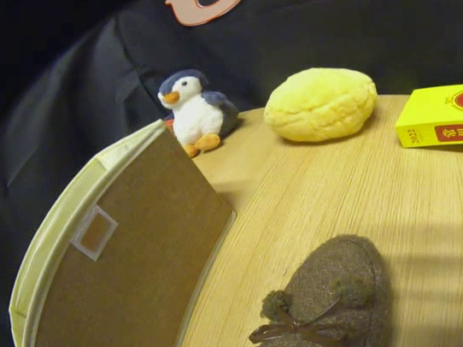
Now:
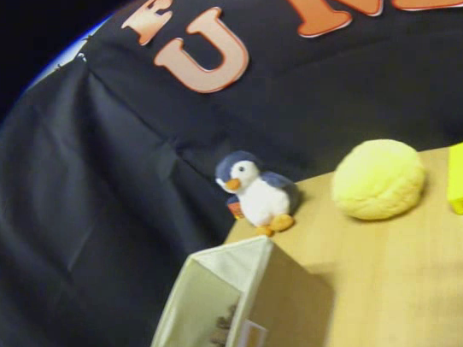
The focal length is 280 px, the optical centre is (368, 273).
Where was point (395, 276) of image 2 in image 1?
[309, 202]
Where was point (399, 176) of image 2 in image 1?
[343, 93]
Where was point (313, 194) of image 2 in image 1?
[253, 121]
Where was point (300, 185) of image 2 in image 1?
[243, 114]
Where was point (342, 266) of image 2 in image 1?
[253, 185]
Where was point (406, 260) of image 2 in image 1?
[327, 186]
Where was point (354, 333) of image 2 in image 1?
[240, 264]
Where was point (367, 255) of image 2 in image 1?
[284, 178]
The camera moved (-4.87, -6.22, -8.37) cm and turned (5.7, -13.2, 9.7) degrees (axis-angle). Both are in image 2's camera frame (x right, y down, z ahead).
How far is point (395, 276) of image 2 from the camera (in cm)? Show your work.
In image 1: (309, 202)
Lens distortion: too large to triangulate
Estimated depth ≈ 41.6 cm
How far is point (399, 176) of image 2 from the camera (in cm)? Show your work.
In image 1: (343, 93)
Lens distortion: too large to triangulate
Estimated depth ≈ 40.4 cm
